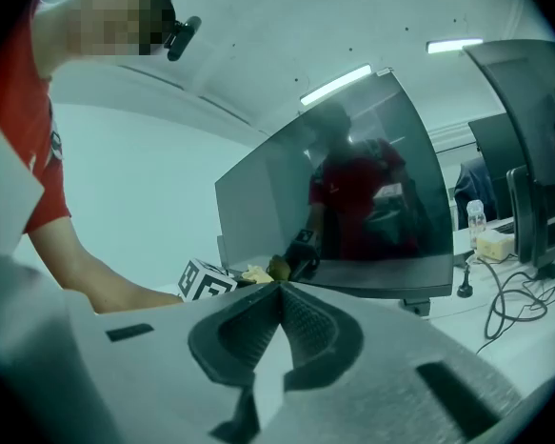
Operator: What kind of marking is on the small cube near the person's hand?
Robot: It has a black and white square pattern, like a printed visual marker.
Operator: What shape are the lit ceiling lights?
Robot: Long and narrow
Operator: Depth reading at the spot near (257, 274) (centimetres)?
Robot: About 34.4 cm.
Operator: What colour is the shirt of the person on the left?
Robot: The shirt is red.
